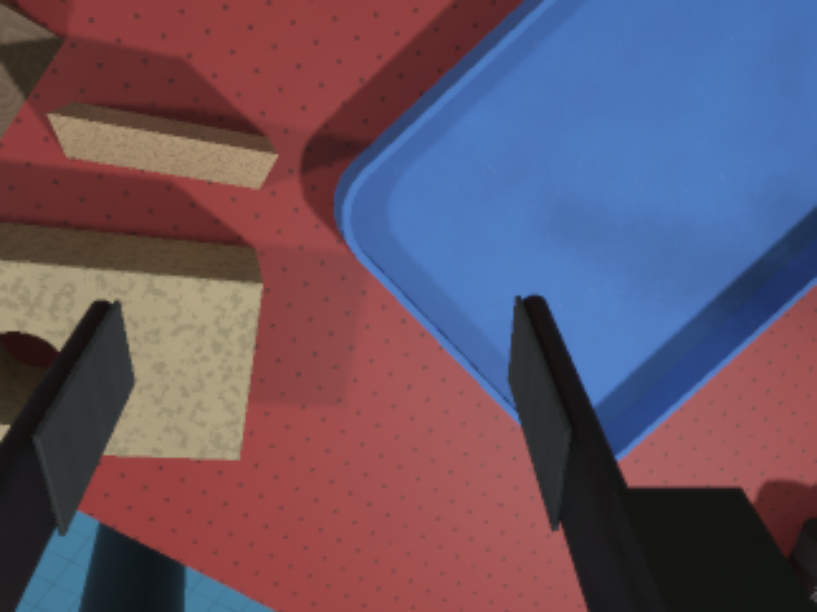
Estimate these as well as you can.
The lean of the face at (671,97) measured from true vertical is 90 degrees.
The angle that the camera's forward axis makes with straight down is 25 degrees.
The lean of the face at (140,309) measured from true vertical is 90 degrees.
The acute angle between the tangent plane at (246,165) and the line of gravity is 25 degrees.
